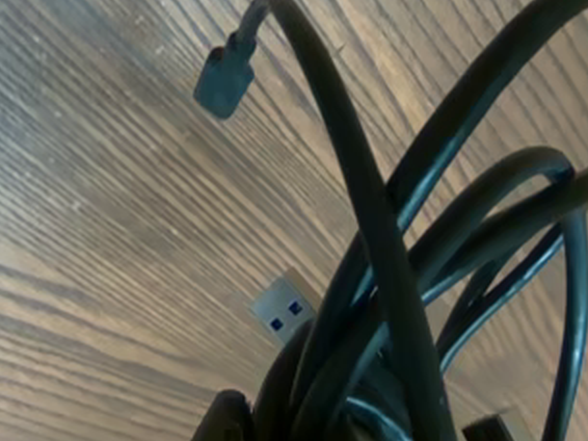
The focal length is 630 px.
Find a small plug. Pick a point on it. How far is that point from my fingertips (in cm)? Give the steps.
Where the fingertips would meet: pixel (281, 428), depth ≈ 9.5 cm
Small plug: pixel (228, 74), depth ≈ 22.3 cm
Forward = object depth - fingertip depth = 22.3 - 9.5 = 12.8 cm
Right of the fingertips ≈ -2.0 cm
Down from the fingertips ≈ -8.1 cm
Distance = √(forward² + right² + down²) = √(12.8² + (-2.0)² + (-8.1)²) = 15.3 cm
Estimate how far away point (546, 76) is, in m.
0.29
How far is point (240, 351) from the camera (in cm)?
31.8
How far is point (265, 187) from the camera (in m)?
0.27
